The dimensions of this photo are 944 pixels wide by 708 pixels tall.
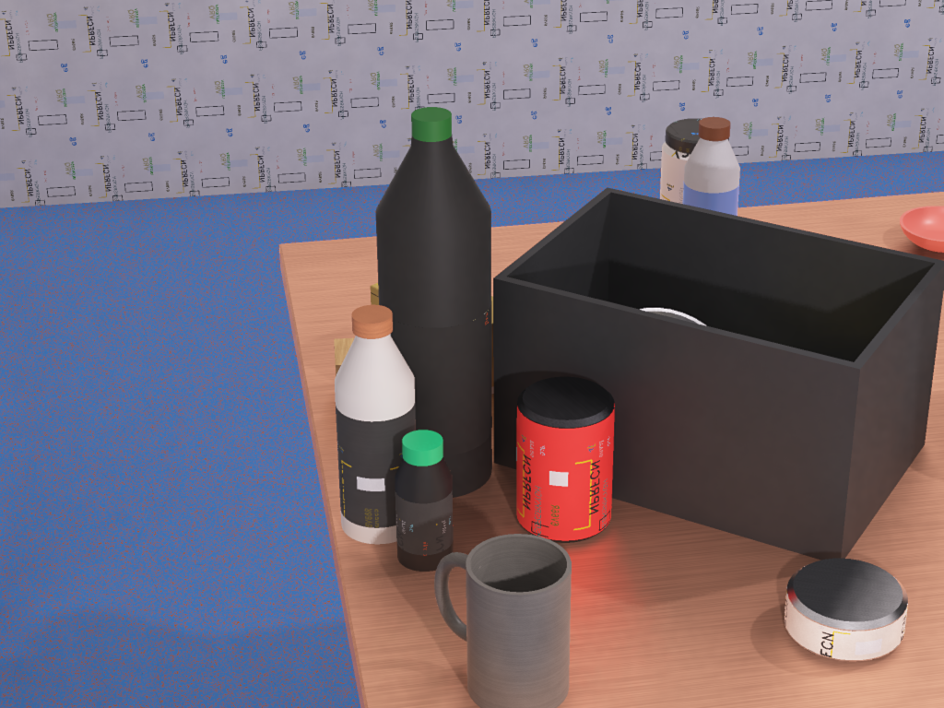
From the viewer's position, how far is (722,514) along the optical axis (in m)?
1.48

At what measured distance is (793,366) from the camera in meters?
1.39

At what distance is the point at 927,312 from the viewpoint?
1.50m

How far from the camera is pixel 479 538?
147.9cm

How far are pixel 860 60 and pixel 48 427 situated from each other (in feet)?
6.19

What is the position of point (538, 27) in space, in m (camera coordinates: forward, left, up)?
(3.874, -0.135, 0.662)

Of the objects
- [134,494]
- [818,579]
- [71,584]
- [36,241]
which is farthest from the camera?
[36,241]

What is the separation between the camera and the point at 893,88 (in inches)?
159.15

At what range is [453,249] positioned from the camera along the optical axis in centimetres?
142.5

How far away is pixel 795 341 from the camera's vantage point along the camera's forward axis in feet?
5.27

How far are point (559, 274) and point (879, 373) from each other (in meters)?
0.30

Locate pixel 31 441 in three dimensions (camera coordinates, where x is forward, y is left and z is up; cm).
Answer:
(310.2, 71.4, -14.1)

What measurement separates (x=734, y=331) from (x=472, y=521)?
11.84 inches

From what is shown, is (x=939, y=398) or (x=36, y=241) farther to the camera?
(x=36, y=241)

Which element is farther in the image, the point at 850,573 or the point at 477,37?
the point at 477,37

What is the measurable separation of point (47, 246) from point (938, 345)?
2.37m

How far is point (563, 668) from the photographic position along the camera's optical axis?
1292mm
